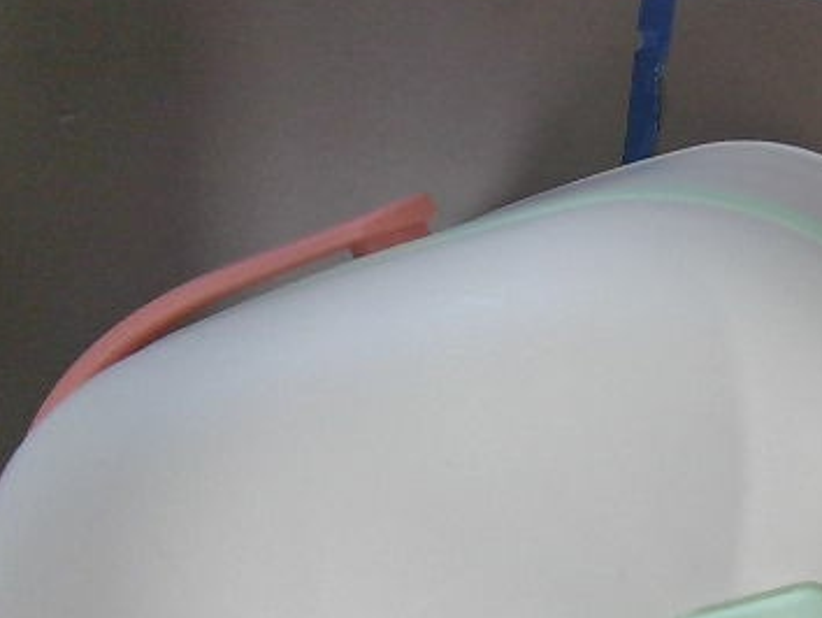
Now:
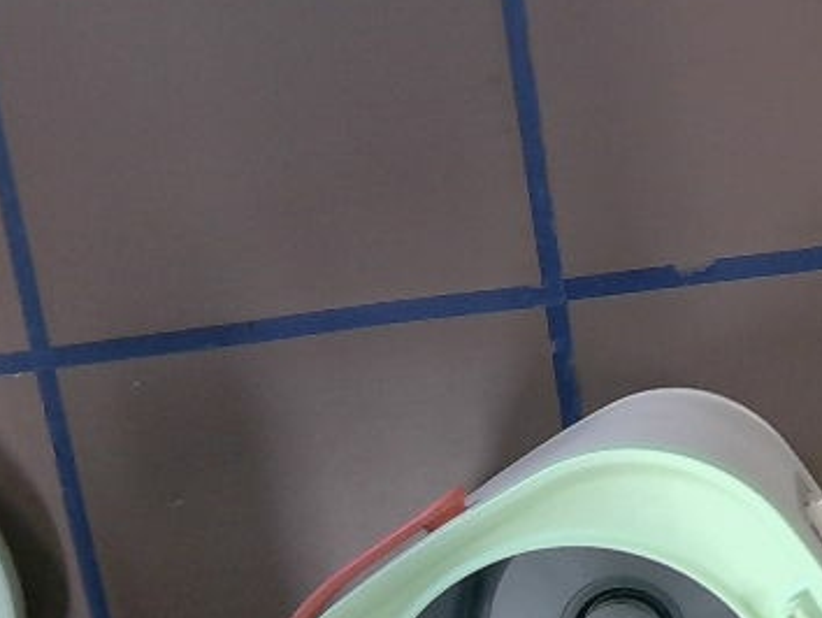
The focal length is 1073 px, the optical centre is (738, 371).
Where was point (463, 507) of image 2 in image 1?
[421, 232]
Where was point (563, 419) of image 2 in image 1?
[626, 150]
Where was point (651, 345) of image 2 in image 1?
[784, 77]
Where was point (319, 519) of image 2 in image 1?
[254, 196]
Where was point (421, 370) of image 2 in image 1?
[441, 20]
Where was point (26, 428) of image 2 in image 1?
out of view
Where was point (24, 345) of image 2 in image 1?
out of view
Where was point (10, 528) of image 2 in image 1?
out of view
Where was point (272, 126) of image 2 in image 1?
out of view
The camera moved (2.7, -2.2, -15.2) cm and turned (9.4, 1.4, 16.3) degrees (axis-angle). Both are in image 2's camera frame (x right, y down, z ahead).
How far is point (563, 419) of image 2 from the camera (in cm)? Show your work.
Same point in image 1: (626, 150)
Lens distortion: small
Without the rotation = (626, 150) rotated by (-9.4, -1.4, -16.3) degrees = (570, 369)
Shift in y = 369 - 419 = -50 px
Pixels from centre = 369 - 371 = -2 px
Depth = (focal length · move down - pixels from centre · move ahead) / shift = (1073 · (-2.2) - (-2) · (-15.2)) / (-50) = (-2360.6 - 30.4) / (-50) = -2391 / (-50) = 47.8 cm
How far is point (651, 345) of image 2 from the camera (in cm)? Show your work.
Same point in image 1: (784, 77)
Lens distortion: small
Without the rotation = (784, 77) rotated by (-9.4, -1.4, -16.3) degrees = (700, 260)
Shift in y = 260 - 345 = -85 px
Pixels from centre = 260 - 371 = -111 px
Depth = (focal length · move down - pixels from centre · move ahead) / shift = (1073 · (-2.2) - (-111) · (-15.2)) / (-85) = (-2360.6 - 1687.2) / (-85) = -4047.8 / (-85) = 47.6 cm
